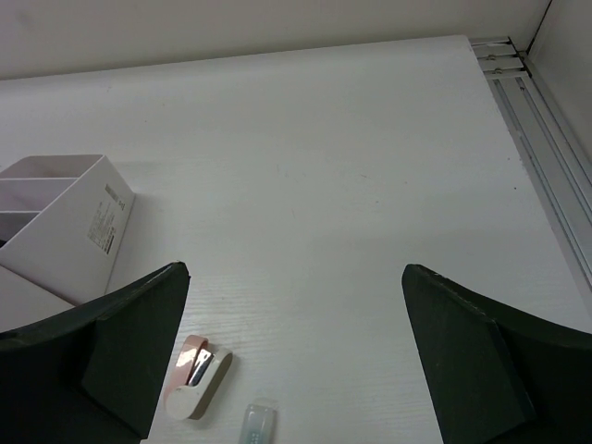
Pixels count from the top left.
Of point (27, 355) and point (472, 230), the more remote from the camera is point (472, 230).
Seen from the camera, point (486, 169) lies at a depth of 40.3 centimetres.
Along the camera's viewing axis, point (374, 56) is 51.5 centimetres out.
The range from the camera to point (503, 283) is 33.8 centimetres.
